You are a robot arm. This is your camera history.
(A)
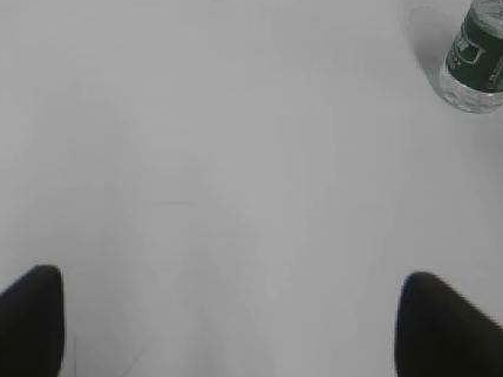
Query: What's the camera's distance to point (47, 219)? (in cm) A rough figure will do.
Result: The distance between the camera and point (47, 219) comes out to 39cm.
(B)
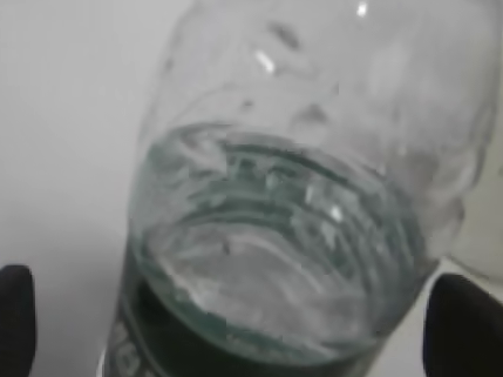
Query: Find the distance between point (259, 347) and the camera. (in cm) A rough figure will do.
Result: From the viewpoint of this photo, point (259, 347) is 9cm away.
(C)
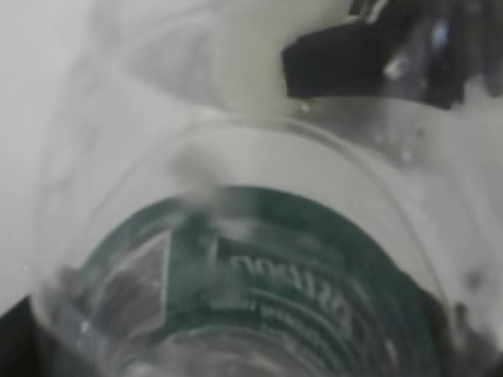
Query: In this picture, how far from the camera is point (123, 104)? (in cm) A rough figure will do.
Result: Point (123, 104) appears at a camera distance of 26cm.
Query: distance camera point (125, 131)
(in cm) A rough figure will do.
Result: The range from the camera to point (125, 131) is 25cm.
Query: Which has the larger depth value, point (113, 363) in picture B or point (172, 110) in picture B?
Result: Between point (113, 363) in picture B and point (172, 110) in picture B, the one lying at greater depth is point (172, 110) in picture B.
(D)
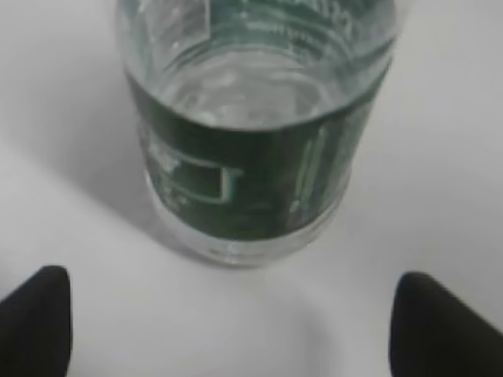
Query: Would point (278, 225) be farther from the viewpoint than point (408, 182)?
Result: no
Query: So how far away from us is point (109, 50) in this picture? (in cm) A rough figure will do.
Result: The distance between the camera and point (109, 50) comes out to 21cm.
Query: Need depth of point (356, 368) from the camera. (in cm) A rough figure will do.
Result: Measured from the camera, point (356, 368) is 16cm away.
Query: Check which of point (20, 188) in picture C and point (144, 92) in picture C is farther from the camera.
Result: Measured from the camera, the farther of point (20, 188) in picture C and point (144, 92) in picture C is point (144, 92) in picture C.
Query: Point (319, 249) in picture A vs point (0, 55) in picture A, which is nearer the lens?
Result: Between point (319, 249) in picture A and point (0, 55) in picture A, the one more in the foreground is point (319, 249) in picture A.
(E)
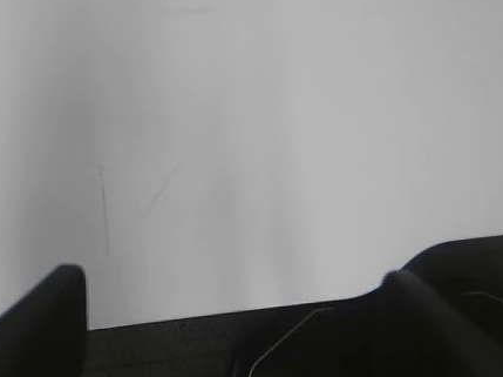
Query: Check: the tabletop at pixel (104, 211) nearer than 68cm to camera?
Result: yes
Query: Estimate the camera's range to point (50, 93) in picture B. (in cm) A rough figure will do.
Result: Looking through the camera, point (50, 93) in picture B is about 27cm away.
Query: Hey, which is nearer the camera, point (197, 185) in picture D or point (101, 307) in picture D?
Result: Point (197, 185) in picture D and point (101, 307) in picture D differ in depth, and the closer of them is point (197, 185) in picture D.
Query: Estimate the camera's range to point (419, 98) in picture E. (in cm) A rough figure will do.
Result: The depth at point (419, 98) in picture E is 35cm.
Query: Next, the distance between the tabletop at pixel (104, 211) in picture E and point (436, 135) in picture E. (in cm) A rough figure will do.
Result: The tabletop at pixel (104, 211) in picture E and point (436, 135) in picture E are 20cm apart.
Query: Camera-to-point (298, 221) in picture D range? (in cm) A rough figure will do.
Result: Point (298, 221) in picture D has a depth from the camera of 14cm.
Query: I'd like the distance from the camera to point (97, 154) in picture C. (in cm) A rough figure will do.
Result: From the lens, point (97, 154) in picture C is about 24cm away.
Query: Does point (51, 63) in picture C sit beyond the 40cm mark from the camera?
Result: no
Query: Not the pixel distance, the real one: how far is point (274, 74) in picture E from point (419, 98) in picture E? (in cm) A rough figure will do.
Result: Measured point to point, point (274, 74) in picture E and point (419, 98) in picture E are 9cm apart.
